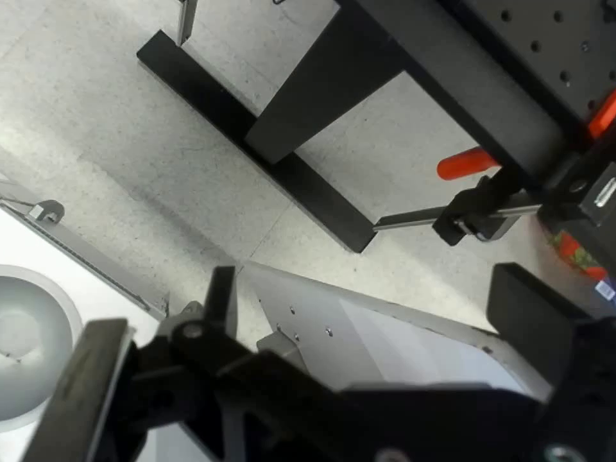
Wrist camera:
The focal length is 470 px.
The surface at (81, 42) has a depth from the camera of 34.2 inches.
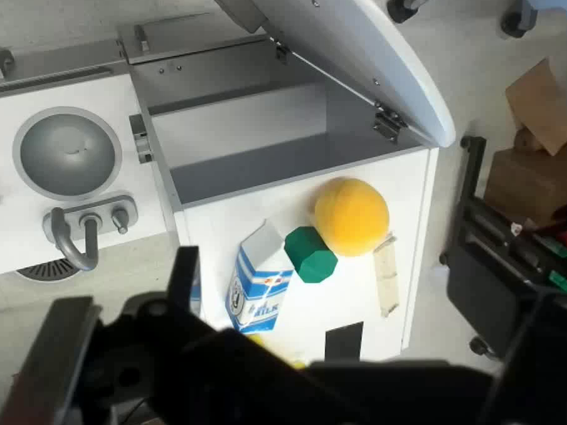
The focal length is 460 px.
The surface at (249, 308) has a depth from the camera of 16.1 inches.
